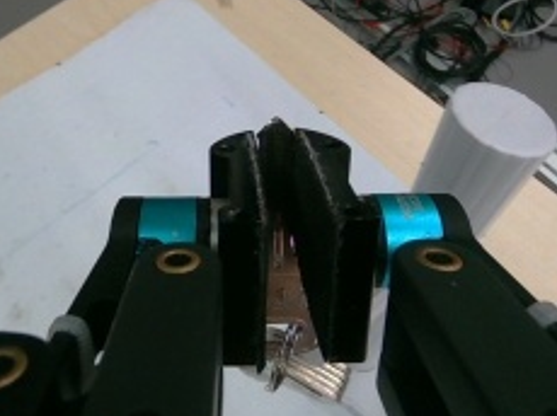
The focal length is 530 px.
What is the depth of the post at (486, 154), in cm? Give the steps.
Actual size ≈ 1.8 cm
Edge pixels: (441, 123), (524, 181)
Apparent size = √((524 - 441)² + (181 - 123)²) = 101 px
Depth = focal length · actual size / apparent size = 530 · 1.8 / 101 = 9.4 cm
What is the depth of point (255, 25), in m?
0.48
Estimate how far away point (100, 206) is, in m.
0.39
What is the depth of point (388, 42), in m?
1.27
